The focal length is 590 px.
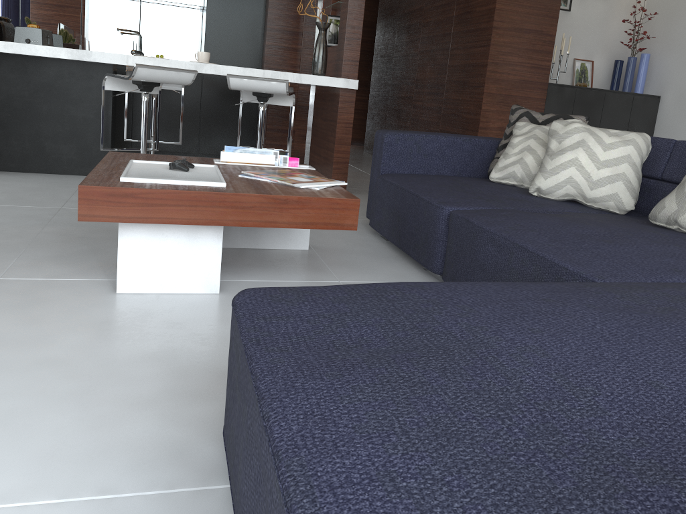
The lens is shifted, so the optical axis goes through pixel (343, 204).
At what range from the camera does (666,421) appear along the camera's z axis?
670 millimetres

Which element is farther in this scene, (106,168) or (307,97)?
(307,97)

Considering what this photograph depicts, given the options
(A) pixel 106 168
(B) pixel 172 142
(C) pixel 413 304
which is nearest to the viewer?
(C) pixel 413 304

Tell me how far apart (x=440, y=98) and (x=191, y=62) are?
2489 mm

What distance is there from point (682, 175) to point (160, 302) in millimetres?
1921

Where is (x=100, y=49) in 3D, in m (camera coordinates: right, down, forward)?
(-2.22, -1.42, 5.41)

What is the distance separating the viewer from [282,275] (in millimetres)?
2107

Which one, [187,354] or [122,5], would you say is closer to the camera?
[187,354]

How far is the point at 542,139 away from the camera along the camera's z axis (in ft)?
8.79

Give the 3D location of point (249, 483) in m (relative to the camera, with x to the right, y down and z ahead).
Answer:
(-0.12, 0.35, 0.74)

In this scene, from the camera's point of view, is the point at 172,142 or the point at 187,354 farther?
the point at 172,142

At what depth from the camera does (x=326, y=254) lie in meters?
2.44

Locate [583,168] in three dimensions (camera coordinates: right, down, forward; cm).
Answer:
(96, -14, 235)

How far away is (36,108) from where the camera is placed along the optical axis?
3553mm

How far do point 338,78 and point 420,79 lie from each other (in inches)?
83.6

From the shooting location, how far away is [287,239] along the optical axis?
2446mm

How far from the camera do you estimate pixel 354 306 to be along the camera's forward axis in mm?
1002

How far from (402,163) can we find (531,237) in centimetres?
129

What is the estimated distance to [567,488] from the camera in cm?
54

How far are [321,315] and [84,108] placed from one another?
318cm

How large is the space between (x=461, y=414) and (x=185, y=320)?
1.12 metres

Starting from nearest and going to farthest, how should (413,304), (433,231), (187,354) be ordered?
(413,304) → (187,354) → (433,231)

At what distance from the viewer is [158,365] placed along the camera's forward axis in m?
1.35
